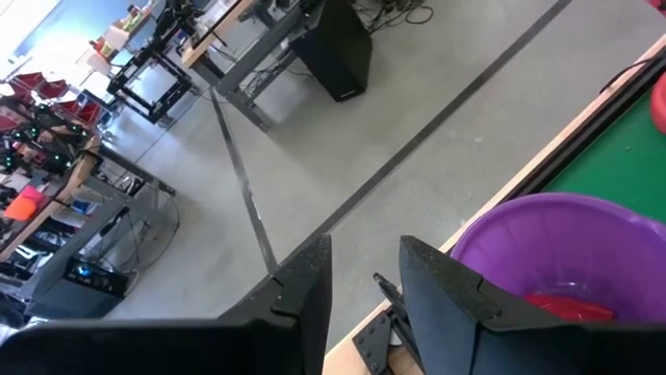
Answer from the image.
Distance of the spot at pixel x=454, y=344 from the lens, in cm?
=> approximately 6.8 cm
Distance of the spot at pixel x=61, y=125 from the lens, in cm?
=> approximately 293.5 cm
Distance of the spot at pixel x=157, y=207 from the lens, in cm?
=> approximately 327.2 cm
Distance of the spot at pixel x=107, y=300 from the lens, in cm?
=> approximately 281.7 cm
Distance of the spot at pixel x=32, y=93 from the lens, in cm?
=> approximately 311.9 cm
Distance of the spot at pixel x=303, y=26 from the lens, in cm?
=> approximately 212.9 cm
